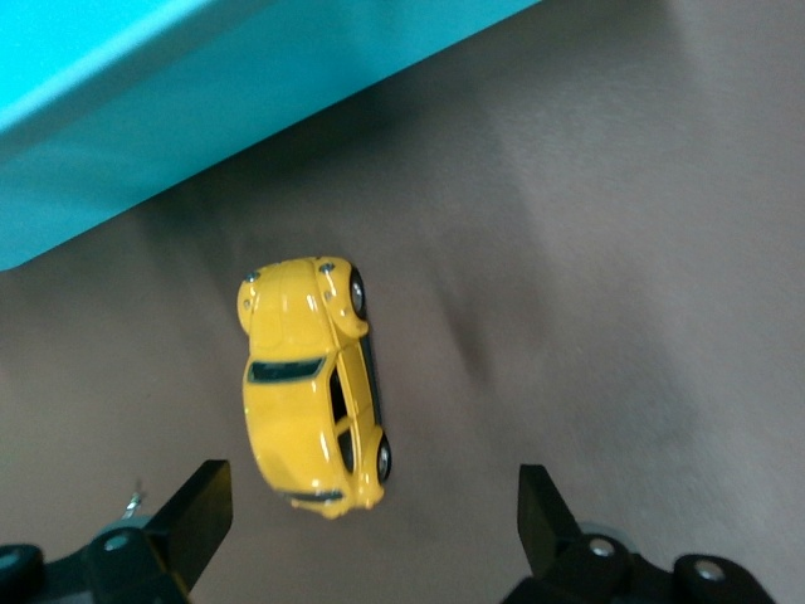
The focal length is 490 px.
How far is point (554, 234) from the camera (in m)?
0.164
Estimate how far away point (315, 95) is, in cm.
15.3
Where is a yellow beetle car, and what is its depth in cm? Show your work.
Position in the image: (311, 384)
Edges: (289, 261), (331, 518)
Size in the image = sqrt((331 - 289)^2 + (518 - 261)^2) = 260 px
True size ≈ 8.7 cm
Distance = focal length * true size / size in the image = 490 * 8.7 / 260 = 16.4 cm
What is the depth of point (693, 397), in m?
0.156
